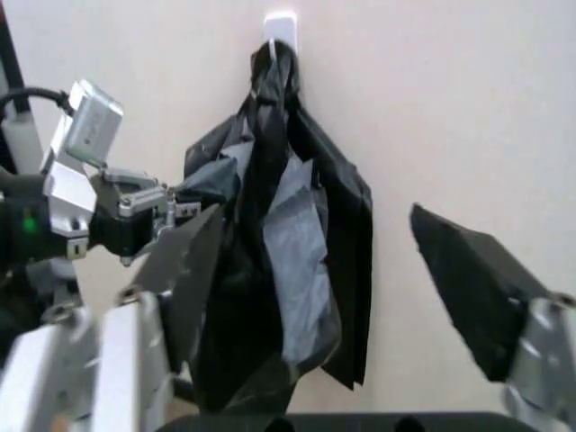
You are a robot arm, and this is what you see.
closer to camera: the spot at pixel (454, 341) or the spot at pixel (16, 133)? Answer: The spot at pixel (454, 341) is nearer the lens.
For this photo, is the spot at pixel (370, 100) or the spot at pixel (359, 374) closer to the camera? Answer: I'd say the spot at pixel (370, 100).
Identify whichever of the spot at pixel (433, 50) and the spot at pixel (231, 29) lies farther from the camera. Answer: The spot at pixel (231, 29) sits farther back.
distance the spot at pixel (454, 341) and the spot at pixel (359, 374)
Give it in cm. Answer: 15.8 cm or so.
